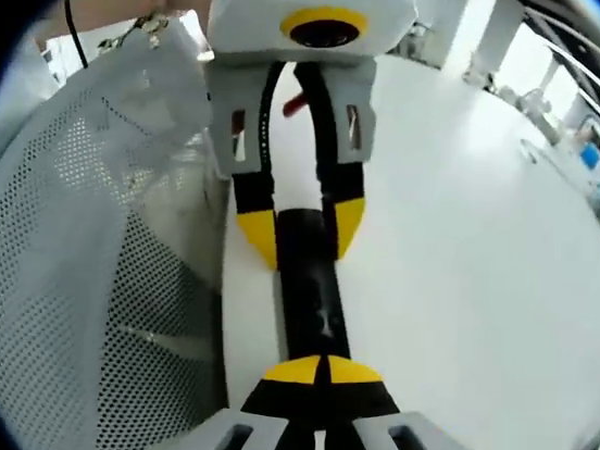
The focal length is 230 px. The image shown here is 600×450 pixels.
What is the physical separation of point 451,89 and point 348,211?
62.3 centimetres

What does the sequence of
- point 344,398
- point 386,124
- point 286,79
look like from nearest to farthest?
point 344,398, point 386,124, point 286,79

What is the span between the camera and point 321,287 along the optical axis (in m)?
0.148

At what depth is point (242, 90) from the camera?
10.3 centimetres

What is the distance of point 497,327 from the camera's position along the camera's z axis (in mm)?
140

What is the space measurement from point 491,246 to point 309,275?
0.683ft

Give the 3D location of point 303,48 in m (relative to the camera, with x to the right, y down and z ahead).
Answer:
(0.000, -0.086, 0.087)

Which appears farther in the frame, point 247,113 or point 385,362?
point 385,362

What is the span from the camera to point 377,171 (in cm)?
23.2

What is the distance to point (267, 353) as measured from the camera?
0.137 metres

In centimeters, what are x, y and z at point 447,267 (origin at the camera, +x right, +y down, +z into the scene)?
(13.2, 3.7, 17.4)

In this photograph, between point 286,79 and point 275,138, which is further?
point 286,79

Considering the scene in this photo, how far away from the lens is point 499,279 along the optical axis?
16.7cm

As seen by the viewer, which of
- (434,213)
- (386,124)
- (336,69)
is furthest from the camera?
(386,124)

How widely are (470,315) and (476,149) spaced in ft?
0.968

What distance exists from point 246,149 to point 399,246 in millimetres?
145

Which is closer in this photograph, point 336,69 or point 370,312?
point 336,69

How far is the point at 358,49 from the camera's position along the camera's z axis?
3.34 inches

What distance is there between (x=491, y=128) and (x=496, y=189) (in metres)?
0.264

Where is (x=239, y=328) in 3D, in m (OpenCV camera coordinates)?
(-0.043, 0.071, 0.145)

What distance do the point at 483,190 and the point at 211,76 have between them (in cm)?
32.2

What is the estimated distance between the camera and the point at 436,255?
18.0cm

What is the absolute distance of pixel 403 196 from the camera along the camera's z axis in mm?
216
